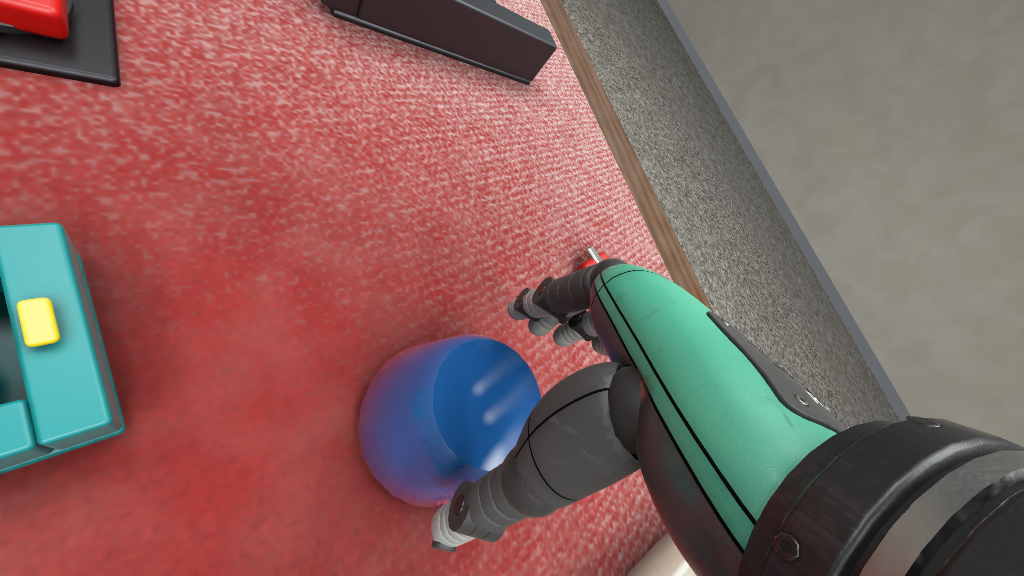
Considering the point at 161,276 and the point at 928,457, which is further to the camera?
the point at 161,276

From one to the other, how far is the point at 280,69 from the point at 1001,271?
6.193 metres

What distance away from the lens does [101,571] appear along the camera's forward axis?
14.2 centimetres

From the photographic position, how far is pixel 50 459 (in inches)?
5.72

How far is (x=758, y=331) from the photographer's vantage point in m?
2.776

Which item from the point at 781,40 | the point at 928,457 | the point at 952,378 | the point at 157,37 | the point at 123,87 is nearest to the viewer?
the point at 928,457

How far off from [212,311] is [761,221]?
480.8 cm

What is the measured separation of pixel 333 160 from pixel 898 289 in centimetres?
614.8

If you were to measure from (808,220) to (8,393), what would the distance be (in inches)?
249.42

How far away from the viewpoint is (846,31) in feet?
14.641

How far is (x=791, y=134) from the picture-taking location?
4951mm

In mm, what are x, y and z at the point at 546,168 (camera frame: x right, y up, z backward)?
(40, 137, -429)

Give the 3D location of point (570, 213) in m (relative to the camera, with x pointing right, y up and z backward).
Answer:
(0.066, 0.084, -0.421)

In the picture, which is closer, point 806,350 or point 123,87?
point 123,87

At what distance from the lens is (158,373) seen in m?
0.173

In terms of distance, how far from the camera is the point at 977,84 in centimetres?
377.7

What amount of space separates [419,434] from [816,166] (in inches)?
247.48

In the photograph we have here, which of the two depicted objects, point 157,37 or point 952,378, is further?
point 952,378

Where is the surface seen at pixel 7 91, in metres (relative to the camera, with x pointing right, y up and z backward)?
(-0.246, 0.096, -0.182)

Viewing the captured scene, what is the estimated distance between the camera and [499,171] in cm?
37.7

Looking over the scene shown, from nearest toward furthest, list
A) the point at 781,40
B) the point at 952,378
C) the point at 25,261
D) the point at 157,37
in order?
the point at 25,261, the point at 157,37, the point at 952,378, the point at 781,40

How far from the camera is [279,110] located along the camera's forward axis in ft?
0.862

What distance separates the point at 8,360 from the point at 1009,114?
638.6cm
